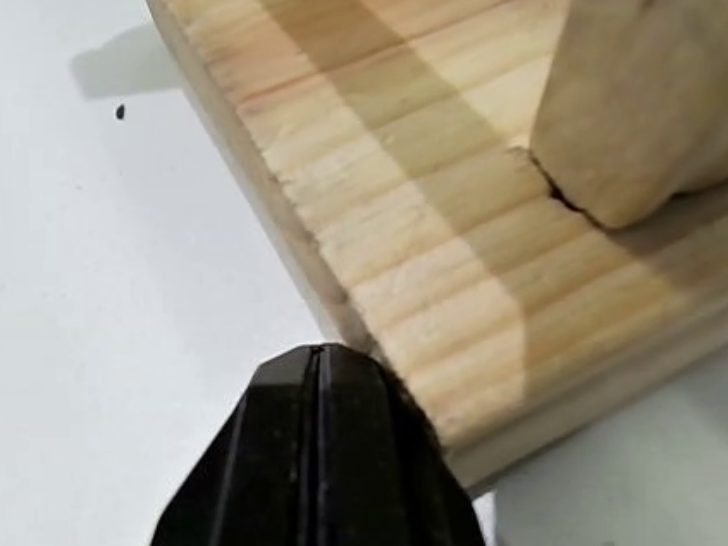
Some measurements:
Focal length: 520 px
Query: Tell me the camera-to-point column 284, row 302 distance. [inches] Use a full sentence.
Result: Point column 284, row 302 lies at roughly 4.8 inches from the camera.
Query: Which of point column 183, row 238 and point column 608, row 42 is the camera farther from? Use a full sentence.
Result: In this photo, of point column 183, row 238 and point column 608, row 42, the more distant one is point column 183, row 238.
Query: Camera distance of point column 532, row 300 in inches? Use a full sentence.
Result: Along the camera's viewing axis, point column 532, row 300 is 3.2 inches out.
